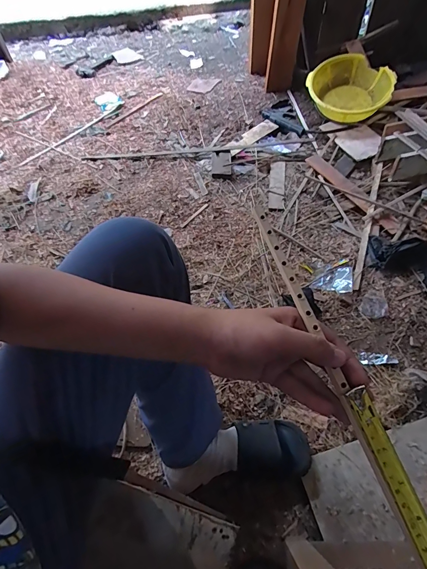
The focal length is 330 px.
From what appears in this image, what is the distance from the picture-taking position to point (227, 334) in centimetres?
29.0

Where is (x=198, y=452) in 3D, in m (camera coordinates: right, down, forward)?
(-0.026, 0.301, 0.587)

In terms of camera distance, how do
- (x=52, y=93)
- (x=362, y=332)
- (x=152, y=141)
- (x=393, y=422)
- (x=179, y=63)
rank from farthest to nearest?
(x=179, y=63) > (x=52, y=93) > (x=152, y=141) > (x=362, y=332) > (x=393, y=422)

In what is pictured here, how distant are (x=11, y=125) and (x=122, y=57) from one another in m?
0.695

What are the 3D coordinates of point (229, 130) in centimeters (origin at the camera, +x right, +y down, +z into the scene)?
(6.1, -60.1, 128.3)

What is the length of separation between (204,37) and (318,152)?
3.682ft

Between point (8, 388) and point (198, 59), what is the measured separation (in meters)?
1.727

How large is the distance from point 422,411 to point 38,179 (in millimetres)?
1290

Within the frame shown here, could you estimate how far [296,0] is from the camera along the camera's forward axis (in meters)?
1.138

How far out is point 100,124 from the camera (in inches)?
50.11

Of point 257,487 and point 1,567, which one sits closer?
point 1,567

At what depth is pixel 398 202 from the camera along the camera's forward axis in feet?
3.325

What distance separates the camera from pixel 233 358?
29.7cm

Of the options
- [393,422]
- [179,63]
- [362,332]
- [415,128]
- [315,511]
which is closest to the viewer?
[315,511]

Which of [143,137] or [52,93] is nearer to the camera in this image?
[143,137]

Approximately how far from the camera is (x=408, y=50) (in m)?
1.411

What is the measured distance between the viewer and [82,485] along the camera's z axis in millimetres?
402

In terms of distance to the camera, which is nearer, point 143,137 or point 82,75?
point 143,137

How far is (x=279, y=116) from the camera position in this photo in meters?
1.302

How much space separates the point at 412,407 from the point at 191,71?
5.188ft

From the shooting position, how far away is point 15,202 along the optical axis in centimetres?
103.8

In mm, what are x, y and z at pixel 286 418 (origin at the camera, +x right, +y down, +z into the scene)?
(163, 300, 732)

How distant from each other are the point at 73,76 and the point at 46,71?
0.111 meters
